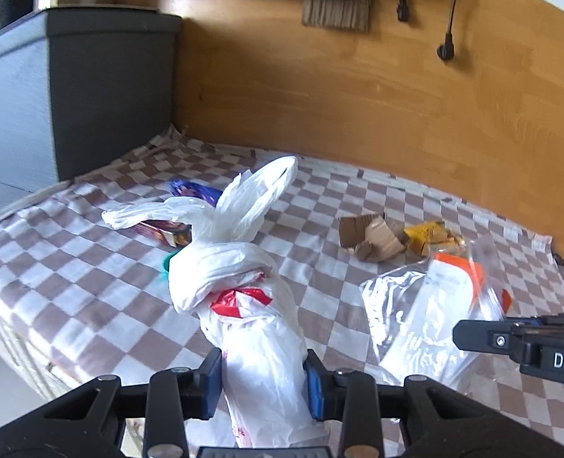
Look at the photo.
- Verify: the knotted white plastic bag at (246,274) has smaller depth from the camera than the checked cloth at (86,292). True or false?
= True
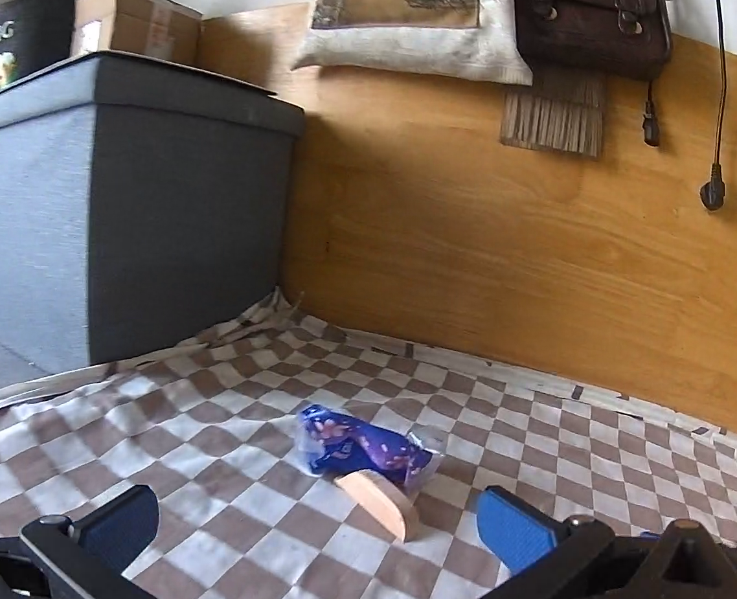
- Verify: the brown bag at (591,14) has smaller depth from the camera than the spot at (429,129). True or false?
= True
